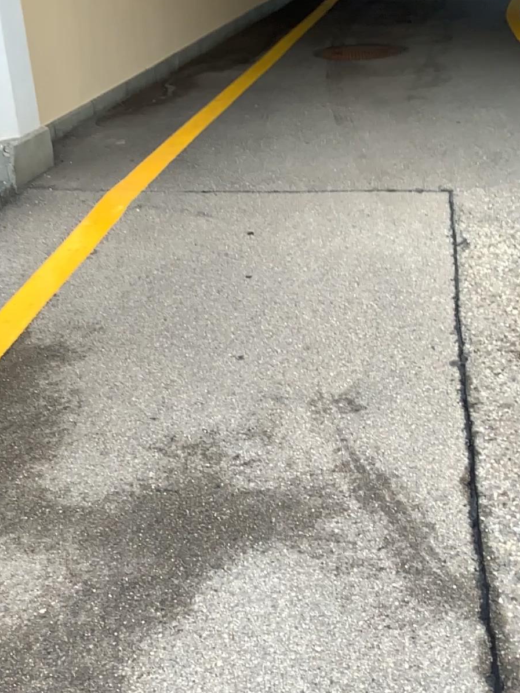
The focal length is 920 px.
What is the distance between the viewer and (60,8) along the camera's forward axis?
16.3 feet

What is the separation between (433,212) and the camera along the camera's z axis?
4148 millimetres

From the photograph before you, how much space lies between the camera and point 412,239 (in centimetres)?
390

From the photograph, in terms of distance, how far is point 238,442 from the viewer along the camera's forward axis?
8.74ft

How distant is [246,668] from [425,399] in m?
1.16

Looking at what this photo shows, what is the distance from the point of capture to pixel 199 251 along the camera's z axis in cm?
391

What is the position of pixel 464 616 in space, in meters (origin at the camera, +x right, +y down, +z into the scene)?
(0.45, 0.60, 2.00)

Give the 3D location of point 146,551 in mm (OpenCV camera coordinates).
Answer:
(-279, 506, 2259)

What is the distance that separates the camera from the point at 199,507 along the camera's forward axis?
2400 millimetres

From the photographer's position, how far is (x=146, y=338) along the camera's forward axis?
3.28 meters

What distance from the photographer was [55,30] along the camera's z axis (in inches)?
195

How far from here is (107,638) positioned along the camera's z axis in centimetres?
201

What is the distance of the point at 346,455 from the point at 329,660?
0.75 m

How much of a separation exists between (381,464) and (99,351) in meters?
1.19

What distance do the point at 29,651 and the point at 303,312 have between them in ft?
5.62

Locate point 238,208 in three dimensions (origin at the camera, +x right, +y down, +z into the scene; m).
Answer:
(-0.10, -0.64, 4.32)
